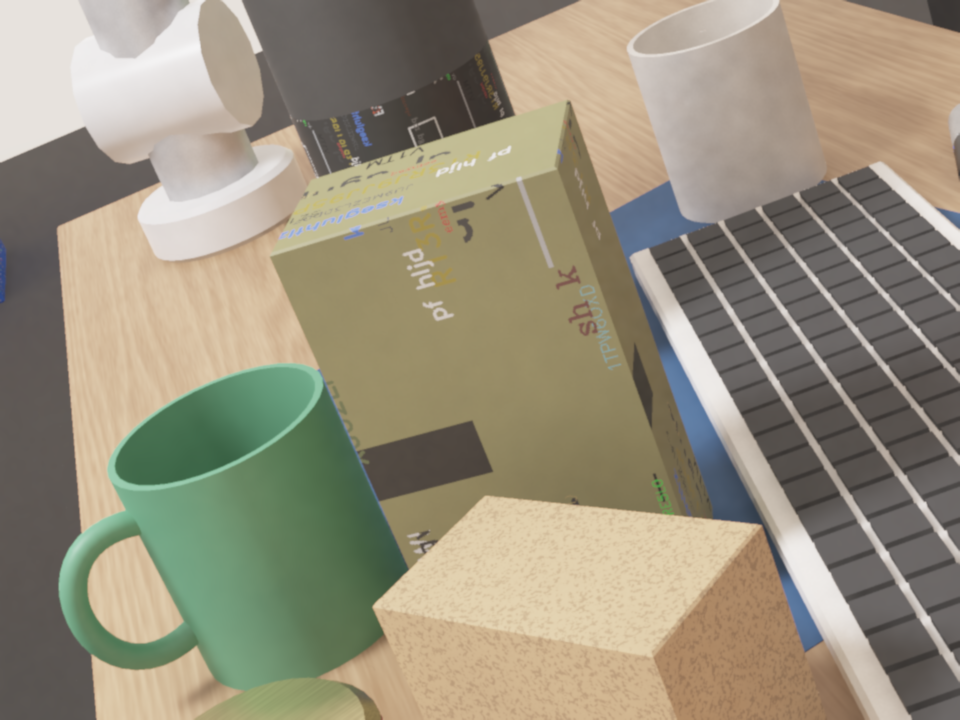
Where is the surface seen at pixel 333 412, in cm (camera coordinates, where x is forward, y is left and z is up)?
(59.8, 5.3, -1.9)

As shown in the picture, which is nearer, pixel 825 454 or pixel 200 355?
pixel 825 454

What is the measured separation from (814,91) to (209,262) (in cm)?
39.9

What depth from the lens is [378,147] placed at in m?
0.656

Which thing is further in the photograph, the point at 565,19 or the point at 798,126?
the point at 565,19

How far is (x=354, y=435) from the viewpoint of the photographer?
0.531 metres

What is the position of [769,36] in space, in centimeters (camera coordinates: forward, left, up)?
(80.0, -14.0, 15.6)

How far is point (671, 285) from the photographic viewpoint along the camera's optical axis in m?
0.746

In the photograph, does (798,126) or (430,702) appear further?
(798,126)

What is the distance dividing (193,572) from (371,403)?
0.349ft

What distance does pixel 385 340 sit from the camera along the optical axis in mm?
514

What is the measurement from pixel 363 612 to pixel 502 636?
0.545 feet

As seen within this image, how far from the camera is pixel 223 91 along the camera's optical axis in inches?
41.54

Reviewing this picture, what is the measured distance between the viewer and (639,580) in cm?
43.5

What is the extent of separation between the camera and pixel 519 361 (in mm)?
512

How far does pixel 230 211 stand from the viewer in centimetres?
107.3

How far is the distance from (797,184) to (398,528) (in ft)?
1.198

